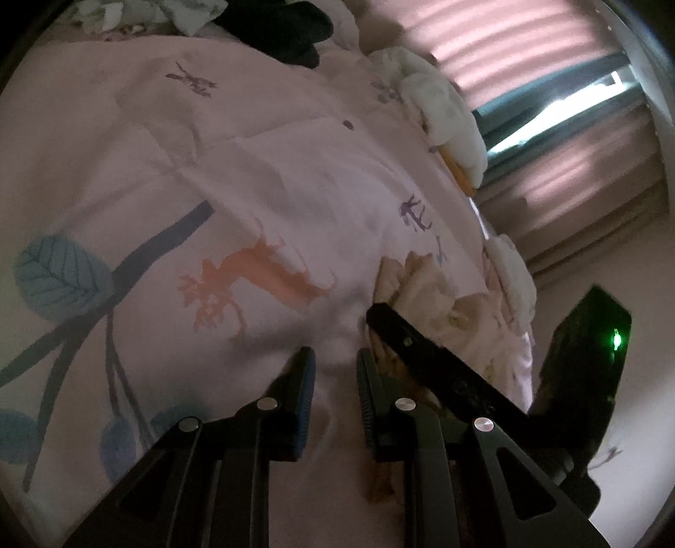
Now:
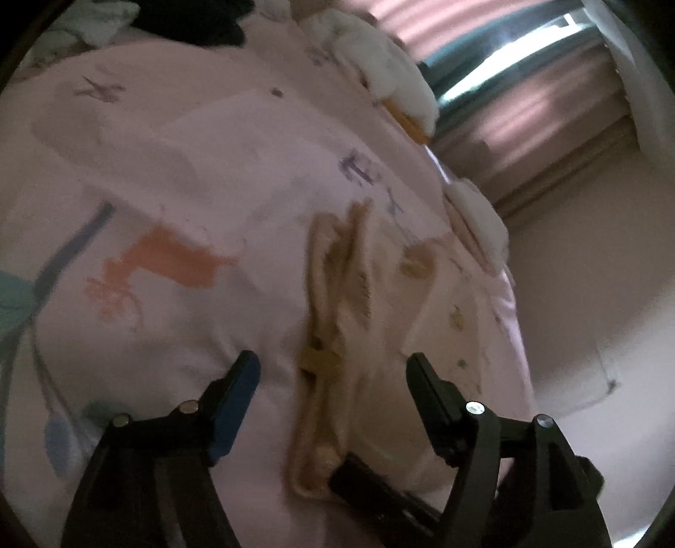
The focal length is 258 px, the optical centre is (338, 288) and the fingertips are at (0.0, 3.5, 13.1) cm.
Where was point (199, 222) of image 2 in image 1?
[293, 246]
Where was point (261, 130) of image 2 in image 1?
[337, 161]
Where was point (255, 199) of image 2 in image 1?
[334, 229]
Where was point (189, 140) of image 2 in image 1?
[278, 157]
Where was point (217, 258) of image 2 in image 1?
[312, 287]
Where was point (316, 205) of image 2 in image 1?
[384, 246]
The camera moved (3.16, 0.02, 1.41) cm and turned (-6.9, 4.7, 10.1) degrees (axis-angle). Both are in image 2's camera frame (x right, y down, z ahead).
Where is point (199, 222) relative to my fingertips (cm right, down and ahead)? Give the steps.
In image 1: (293, 246)
Lens distortion: too large to triangulate
Estimated depth ~ 11.4 cm
Right of the camera ~ -7.0 cm
Down from the camera ~ -3.3 cm
Offset = (right, down, depth) - fingertips = (-7.0, -3.3, 11.4) - (0.0, 3.5, 13.1) = (-7.0, -6.8, -1.7) cm
Would the fingertips close on that exact spot? no
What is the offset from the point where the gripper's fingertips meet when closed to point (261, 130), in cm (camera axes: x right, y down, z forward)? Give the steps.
In image 1: (337, 161)
Lens distortion: too large to triangulate
Estimated depth ~ 20.9 cm
Right of the camera ~ -7.4 cm
Down from the camera ~ -15.3 cm
Offset = (right, down, depth) - fingertips = (-7.4, -15.3, 20.9) - (0.0, 3.5, 13.1) = (-7.4, -18.8, 7.8) cm
Would the fingertips close on that exact spot? no
